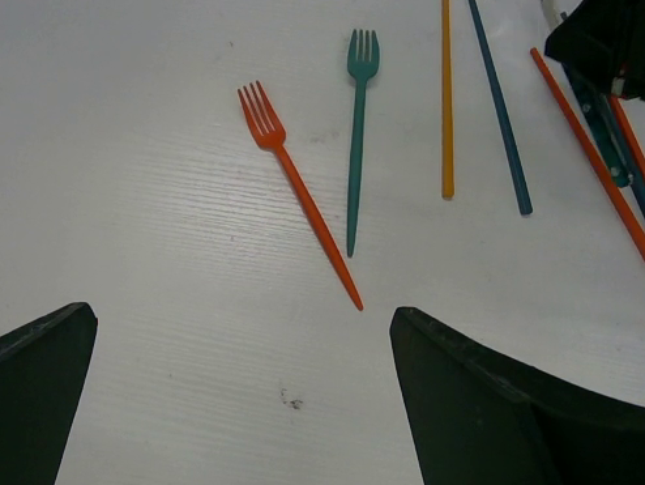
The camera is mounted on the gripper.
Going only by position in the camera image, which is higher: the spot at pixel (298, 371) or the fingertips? The fingertips
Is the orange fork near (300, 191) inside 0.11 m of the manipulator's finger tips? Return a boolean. False
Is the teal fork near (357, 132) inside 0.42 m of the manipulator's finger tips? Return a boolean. True
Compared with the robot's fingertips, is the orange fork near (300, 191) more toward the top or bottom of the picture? Top
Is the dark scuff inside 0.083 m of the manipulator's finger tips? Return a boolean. False
